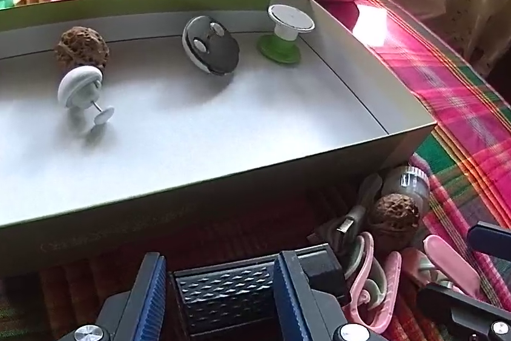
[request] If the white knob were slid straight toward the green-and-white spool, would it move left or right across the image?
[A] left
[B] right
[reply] B
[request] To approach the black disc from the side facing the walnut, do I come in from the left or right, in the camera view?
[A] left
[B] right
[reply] A
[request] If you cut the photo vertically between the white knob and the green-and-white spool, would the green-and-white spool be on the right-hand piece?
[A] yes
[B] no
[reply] A
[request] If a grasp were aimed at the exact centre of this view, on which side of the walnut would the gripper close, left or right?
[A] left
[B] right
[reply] B
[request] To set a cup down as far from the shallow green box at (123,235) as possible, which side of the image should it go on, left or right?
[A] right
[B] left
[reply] A
